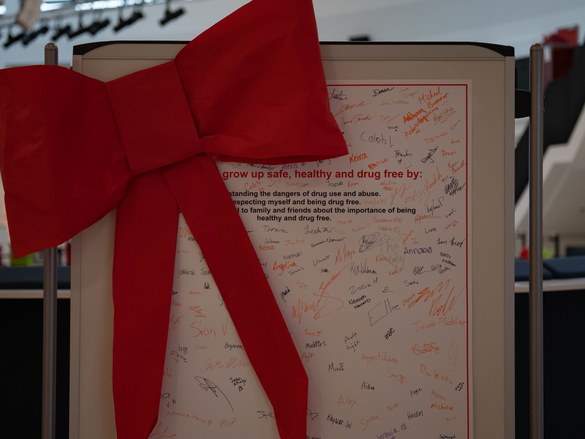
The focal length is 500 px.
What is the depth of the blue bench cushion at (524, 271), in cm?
225.4
